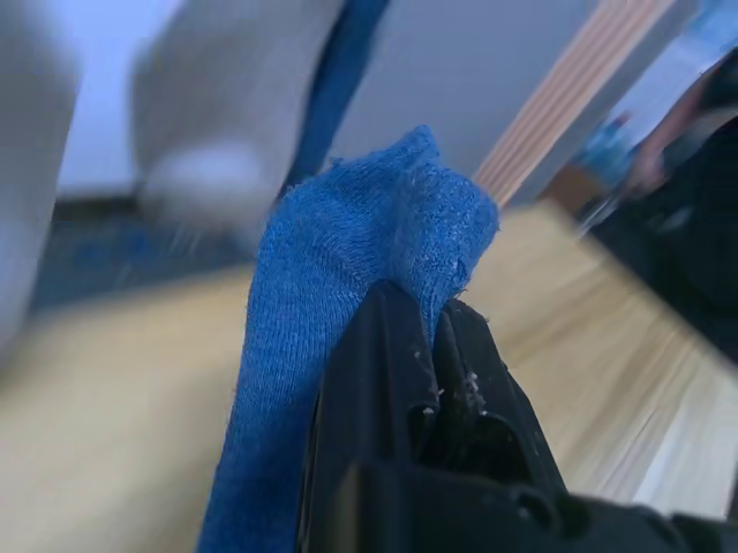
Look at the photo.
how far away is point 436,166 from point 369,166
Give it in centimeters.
1.8 centimeters

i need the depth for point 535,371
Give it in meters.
0.329 meters

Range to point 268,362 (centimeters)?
9.2 centimeters

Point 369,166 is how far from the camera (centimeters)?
11.6 centimeters

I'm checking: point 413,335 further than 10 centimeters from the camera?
no

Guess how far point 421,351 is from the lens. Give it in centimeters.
6.6 centimeters

